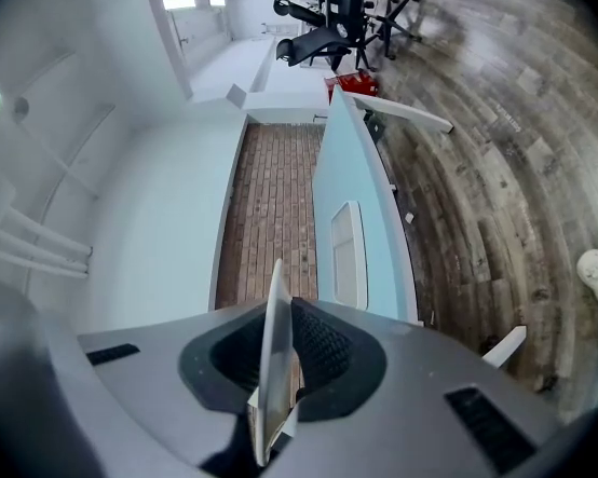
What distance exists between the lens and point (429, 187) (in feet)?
3.145

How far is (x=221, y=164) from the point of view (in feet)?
3.955

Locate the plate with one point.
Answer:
[275,350]

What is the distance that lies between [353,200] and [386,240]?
20.9 cm

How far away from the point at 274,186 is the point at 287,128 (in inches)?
32.28

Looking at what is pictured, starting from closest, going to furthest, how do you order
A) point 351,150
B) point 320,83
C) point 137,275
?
1. point 351,150
2. point 137,275
3. point 320,83

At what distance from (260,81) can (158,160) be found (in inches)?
79.10

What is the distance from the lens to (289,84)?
6.182ft

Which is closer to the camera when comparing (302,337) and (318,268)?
(302,337)

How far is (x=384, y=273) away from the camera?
346 mm

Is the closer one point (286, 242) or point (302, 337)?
point (302, 337)

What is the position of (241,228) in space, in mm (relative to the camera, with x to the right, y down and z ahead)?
(-440, -79, 1193)

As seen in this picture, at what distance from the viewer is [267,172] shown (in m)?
1.368

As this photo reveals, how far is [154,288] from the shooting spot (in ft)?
2.855

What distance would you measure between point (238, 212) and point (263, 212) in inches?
8.32

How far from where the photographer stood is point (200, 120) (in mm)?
1404

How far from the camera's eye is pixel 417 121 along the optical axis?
66.2 centimetres

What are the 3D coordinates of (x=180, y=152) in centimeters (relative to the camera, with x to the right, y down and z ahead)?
(-116.1, -83.6, 123.4)
